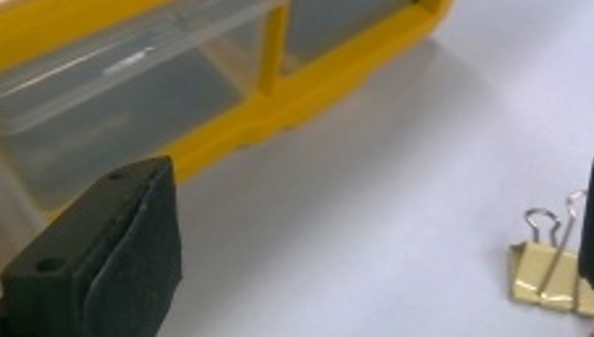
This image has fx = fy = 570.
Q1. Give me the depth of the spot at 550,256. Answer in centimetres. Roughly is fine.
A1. 25cm.

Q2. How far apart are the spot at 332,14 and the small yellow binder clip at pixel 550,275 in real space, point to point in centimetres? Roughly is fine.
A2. 16cm.

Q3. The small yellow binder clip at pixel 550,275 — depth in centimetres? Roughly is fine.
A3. 25cm.

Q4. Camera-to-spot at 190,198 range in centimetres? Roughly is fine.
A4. 26cm.

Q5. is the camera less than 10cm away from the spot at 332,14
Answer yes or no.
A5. No.

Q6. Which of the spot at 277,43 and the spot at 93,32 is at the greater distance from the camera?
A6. The spot at 277,43.

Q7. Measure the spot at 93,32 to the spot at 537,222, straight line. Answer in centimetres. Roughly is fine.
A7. 23cm.

